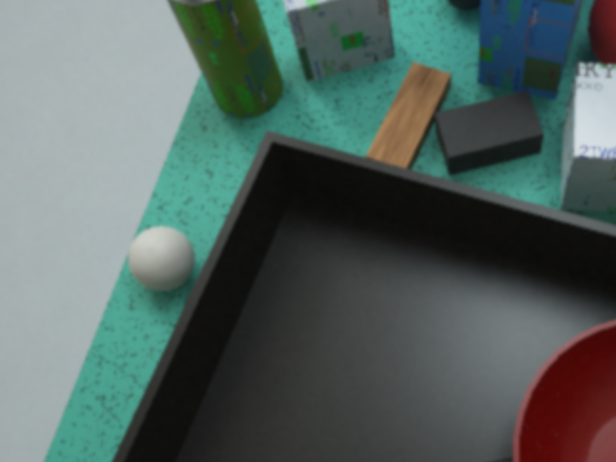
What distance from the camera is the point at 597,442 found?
1.542ft

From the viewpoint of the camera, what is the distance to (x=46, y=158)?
151.2 cm

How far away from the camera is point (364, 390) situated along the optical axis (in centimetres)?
51.5

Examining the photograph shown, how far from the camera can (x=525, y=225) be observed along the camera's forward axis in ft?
1.597

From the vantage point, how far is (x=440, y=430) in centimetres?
49.6
